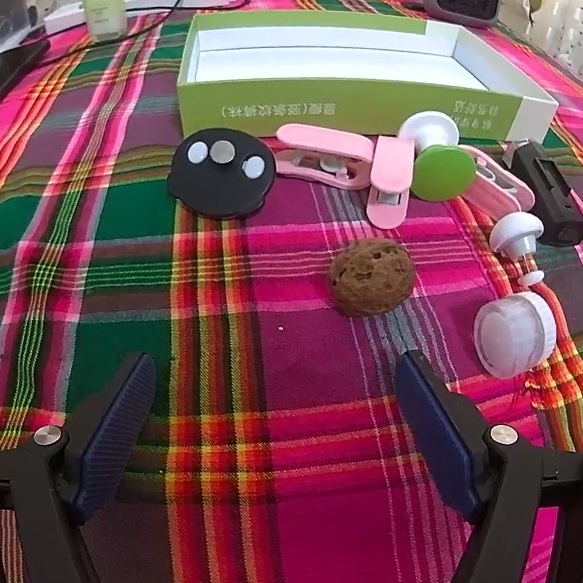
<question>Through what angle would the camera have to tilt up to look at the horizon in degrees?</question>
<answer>56</answer>
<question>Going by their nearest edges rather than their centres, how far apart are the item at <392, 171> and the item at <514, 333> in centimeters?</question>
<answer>5</answer>
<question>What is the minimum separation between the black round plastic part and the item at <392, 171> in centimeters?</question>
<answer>4</answer>
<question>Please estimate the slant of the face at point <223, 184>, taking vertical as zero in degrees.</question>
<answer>58</answer>
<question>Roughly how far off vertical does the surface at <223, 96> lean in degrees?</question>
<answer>0</answer>
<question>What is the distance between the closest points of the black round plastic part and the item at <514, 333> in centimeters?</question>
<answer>9</answer>
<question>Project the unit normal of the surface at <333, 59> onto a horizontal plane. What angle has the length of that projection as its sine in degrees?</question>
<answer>2</answer>
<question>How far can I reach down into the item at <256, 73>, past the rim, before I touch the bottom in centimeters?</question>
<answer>3</answer>
